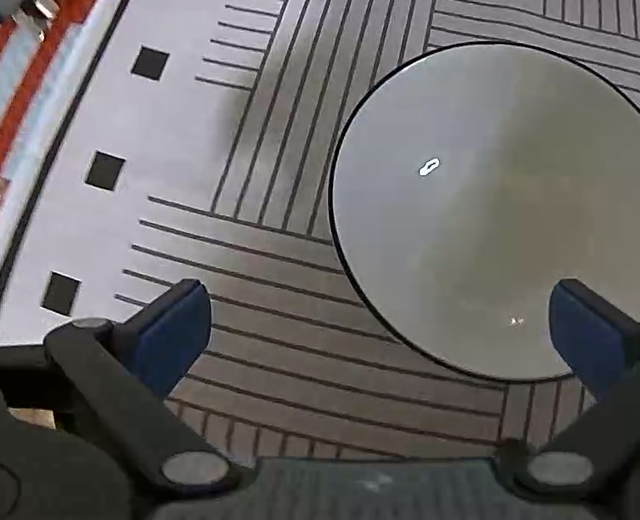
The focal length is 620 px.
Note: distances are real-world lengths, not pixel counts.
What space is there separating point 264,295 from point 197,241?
0.112ft

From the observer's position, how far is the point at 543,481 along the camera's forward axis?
63 mm

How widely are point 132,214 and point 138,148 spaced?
1.18 inches

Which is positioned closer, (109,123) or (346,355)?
(346,355)

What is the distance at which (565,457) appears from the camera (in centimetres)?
6.6

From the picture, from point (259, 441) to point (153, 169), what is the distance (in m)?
0.117

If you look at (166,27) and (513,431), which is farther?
(166,27)

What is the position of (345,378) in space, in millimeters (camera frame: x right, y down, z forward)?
(9, 44, 226)

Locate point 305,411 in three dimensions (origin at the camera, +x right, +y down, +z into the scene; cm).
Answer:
(-0.6, 5.5, 22.3)

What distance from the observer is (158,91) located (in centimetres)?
26.3

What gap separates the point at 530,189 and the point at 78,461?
0.159 m

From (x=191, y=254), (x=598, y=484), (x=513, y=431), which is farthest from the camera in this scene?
(x=191, y=254)

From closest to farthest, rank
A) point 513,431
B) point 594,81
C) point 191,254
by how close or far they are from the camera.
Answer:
point 594,81 → point 513,431 → point 191,254

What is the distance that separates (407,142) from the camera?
0.608 ft

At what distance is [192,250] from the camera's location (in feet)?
0.796

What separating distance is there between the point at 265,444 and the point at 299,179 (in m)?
0.105

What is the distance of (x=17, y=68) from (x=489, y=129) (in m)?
0.229

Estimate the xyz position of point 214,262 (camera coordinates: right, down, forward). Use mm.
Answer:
(-41, 2, 241)

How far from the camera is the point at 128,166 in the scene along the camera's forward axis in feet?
0.831

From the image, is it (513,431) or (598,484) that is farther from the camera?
(513,431)

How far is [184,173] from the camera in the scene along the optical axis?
252mm

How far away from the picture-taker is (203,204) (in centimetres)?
24.8

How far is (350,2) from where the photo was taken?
0.909 ft
